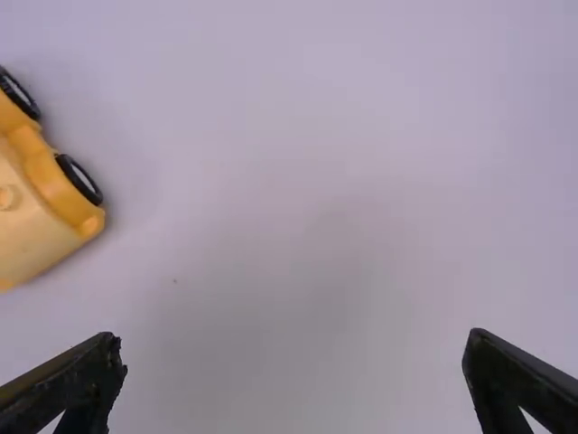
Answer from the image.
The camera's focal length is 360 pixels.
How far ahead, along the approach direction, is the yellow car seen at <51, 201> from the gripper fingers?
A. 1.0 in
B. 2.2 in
B.
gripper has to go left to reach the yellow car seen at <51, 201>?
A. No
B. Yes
B.
